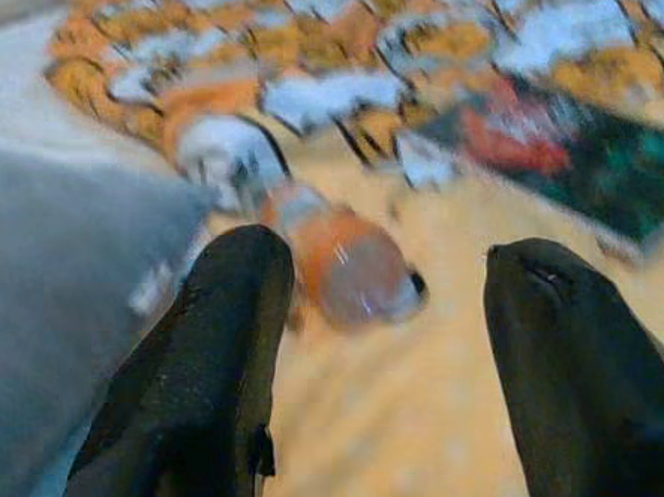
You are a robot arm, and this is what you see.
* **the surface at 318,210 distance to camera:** 36.6 cm.
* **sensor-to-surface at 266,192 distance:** 48.8 cm.
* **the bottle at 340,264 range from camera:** 33.1 cm.
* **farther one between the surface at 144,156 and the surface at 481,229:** The surface at 144,156.
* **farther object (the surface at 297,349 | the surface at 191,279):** The surface at 297,349.
